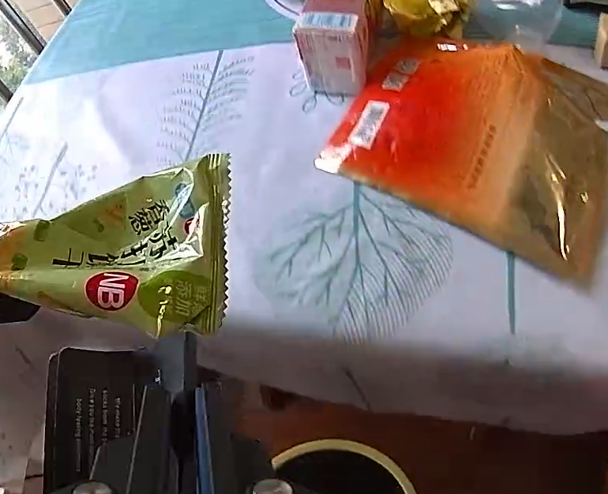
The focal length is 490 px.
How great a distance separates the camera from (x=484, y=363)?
0.649 ft

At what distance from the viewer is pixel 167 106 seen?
1.062 ft

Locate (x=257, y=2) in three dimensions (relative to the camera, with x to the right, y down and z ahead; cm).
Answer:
(-2.9, -20.2, 36.8)

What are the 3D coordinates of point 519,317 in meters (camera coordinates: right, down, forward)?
(0.099, 0.030, 0.203)

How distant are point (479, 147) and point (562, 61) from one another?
122 millimetres

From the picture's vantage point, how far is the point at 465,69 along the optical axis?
0.792ft

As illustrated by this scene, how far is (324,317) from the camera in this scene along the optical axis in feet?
0.73

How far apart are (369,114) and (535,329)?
0.463 feet

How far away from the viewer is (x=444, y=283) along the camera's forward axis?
0.719ft

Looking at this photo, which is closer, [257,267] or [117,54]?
[257,267]

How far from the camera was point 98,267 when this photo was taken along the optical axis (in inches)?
4.97

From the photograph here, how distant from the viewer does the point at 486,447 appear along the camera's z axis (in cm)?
76.8

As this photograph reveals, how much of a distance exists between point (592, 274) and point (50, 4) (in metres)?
0.92

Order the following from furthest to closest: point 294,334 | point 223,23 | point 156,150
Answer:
point 223,23 → point 156,150 → point 294,334

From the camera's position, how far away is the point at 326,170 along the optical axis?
26.5 cm

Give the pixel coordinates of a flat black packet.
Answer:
[79, 410]

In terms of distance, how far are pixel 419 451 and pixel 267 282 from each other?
0.69 metres

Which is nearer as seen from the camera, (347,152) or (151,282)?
(151,282)
